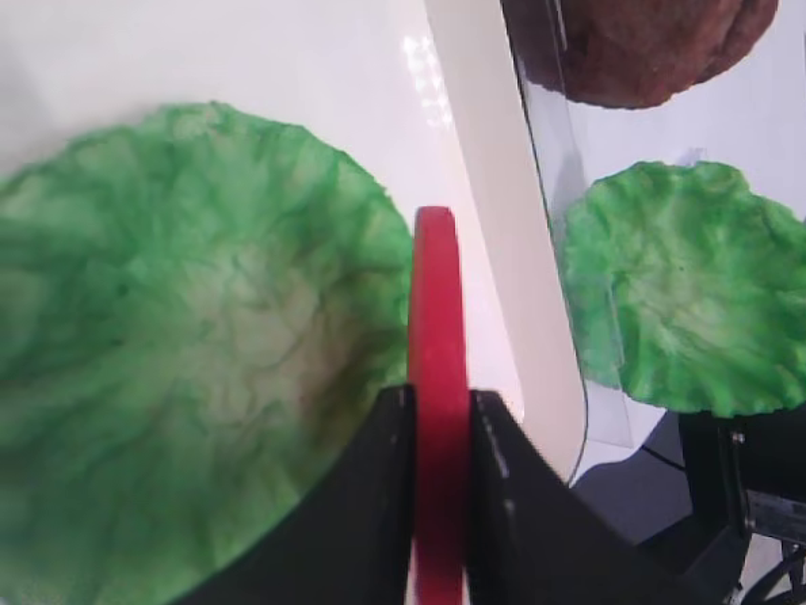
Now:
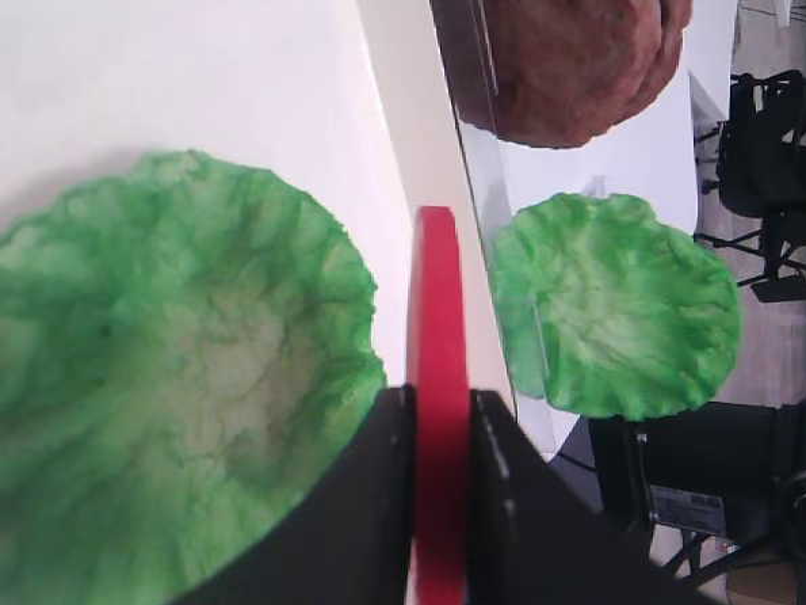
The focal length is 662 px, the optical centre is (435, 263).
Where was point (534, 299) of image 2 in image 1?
[610, 279]
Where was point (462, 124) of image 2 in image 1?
[529, 85]
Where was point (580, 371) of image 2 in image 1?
[662, 360]
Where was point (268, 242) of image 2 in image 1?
[302, 203]
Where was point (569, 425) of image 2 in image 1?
[653, 419]
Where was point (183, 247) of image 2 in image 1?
[208, 206]
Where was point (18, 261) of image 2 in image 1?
[24, 211]
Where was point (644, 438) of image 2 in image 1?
[740, 439]
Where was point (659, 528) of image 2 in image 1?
[755, 537]
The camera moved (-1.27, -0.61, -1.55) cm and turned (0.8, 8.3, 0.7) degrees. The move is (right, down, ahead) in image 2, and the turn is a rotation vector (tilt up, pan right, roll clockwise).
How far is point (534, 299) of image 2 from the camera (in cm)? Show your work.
In image 1: (610, 279)
Lens distortion: small
With the camera's turn undone = (610, 279) rotated by (-0.8, -8.3, -0.7) degrees = (511, 286)
Disparity in x = 511 - 534 = -23 px
Pixels from centre = 511 - 435 = 76 px
Depth = (focal length × move right - pixels from centre × move ahead) / disparity = (662 × (-1.27) - 76 × (-1.55)) / (-23) = (-840.74 - (-117.8)) / (-23) = -722.94 / (-23) = 31.4 cm
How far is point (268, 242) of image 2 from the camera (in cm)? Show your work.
In image 1: (302, 203)
Lens distortion: small
With the camera's turn undone = (302, 203) rotated by (-0.8, -8.3, -0.7) degrees = (198, 212)
Disparity in x = 198 - 268 = -70 px
Pixels from centre = 198 - 435 = -237 px
Depth = (focal length × move right - pixels from centre × move ahead) / disparity = (662 × (-1.27) - (-237) × (-1.55)) / (-70) = (-840.74 - 367.35) / (-70) = -1208.09 / (-70) = 17.3 cm
